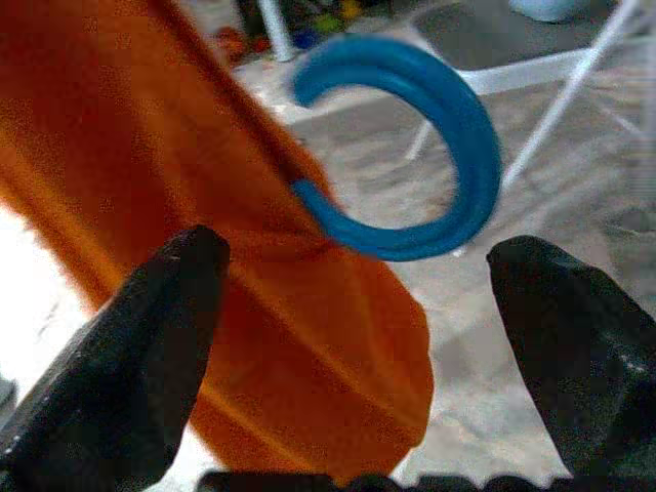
Check whether the point at <171, 300> lies at a greater depth than the point at <423, 229>.
No.
Check whether the point at <271, 182> lies at a greater depth than the point at <191, 257>.
Yes.
Check whether the point at <532, 272> lies at a greater depth than the point at <60, 372>.
Yes.
Let me know the depth of the point at <461, 224>. In millimetres, please. Leave out the unit.
94
